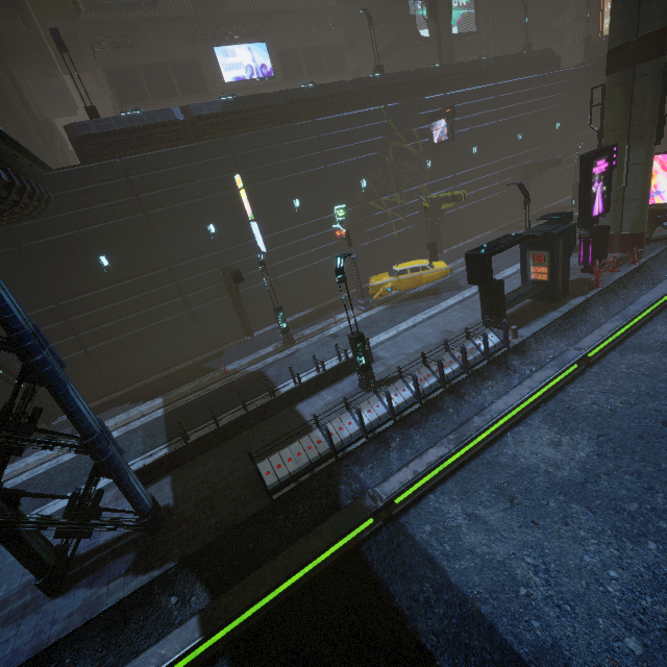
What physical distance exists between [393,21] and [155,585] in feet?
155

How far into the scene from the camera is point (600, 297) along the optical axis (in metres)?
16.1

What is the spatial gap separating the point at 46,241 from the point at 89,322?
454 centimetres

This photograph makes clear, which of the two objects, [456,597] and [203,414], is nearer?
[456,597]

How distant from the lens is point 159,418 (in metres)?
16.0

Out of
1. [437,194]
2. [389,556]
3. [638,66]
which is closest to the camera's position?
[389,556]

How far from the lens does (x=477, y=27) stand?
3959 cm

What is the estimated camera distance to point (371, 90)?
24125mm

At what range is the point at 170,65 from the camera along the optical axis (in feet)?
97.9

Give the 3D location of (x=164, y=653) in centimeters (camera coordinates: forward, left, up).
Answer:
(733, 372, -704)

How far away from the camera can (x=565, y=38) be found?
5044 cm

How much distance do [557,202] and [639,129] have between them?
841 inches

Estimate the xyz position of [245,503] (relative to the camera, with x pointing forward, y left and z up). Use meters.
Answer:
(10.02, 2.65, -5.12)

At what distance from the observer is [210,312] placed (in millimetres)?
21750

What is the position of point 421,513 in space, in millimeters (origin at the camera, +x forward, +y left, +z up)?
(9484, -2504, -5113)

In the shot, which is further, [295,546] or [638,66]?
[638,66]

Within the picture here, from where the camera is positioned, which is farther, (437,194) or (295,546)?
(437,194)

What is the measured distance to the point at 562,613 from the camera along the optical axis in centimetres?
679

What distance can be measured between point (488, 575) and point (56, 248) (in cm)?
2270

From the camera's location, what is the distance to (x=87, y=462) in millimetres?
14273

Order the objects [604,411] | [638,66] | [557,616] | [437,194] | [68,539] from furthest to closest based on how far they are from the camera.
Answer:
[437,194], [638,66], [604,411], [68,539], [557,616]

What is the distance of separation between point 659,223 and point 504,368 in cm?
1578

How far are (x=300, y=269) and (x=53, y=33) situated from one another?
17936mm
